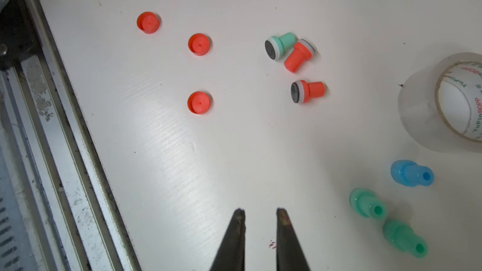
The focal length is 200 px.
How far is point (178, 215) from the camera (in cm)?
22.9
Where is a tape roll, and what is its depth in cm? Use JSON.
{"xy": [461, 100], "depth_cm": 24.7}
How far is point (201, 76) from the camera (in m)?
0.255
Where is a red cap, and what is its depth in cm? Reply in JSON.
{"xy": [148, 21], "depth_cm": 26.6}
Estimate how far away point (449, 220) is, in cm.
23.0
